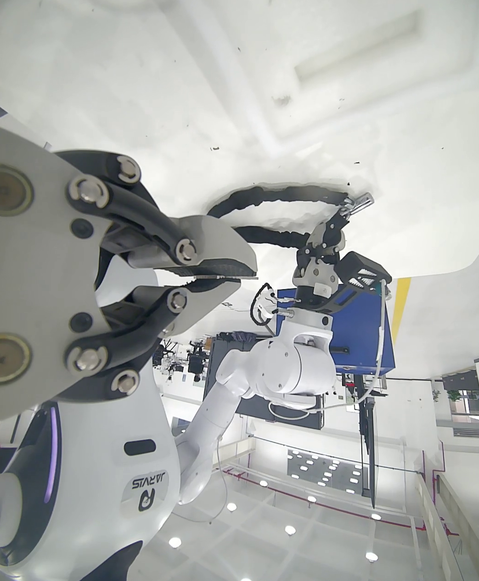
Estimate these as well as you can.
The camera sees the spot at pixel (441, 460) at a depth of 486 cm.
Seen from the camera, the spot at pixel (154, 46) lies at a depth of 17 cm.
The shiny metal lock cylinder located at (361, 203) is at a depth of 33 cm.
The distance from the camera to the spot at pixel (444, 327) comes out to 273 cm.
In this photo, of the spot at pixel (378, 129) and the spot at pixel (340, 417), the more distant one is the spot at pixel (340, 417).
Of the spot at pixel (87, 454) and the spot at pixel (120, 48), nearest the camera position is the spot at pixel (120, 48).
